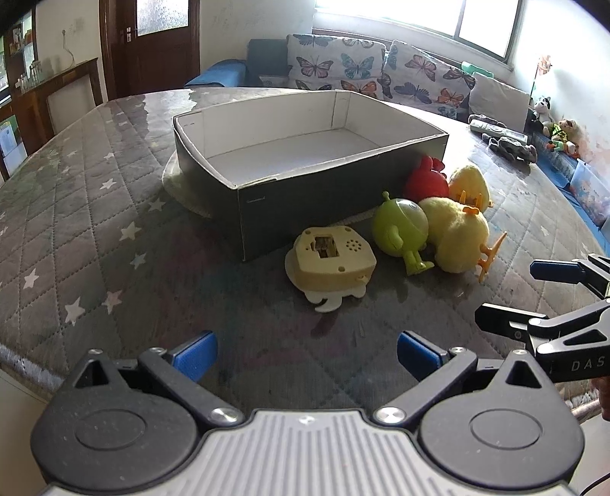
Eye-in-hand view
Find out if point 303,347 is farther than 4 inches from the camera yes
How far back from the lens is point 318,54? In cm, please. 138.4 centimetres
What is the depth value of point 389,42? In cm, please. 153.6 centimetres
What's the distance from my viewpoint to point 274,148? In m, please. 0.358 metres
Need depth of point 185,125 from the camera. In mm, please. 276 millimetres
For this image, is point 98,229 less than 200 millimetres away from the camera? no
